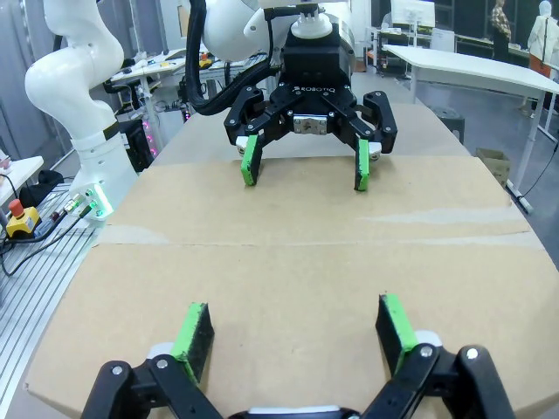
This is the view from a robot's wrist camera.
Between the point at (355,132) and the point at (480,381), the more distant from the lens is the point at (355,132).
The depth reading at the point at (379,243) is 20.0 cm.
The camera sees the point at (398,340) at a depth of 10.4 cm.
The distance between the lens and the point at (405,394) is 7.2 cm.
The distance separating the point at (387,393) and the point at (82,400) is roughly 14.3 cm.
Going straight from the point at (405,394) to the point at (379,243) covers 13.5 cm.
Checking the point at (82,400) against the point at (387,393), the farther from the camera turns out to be the point at (82,400).
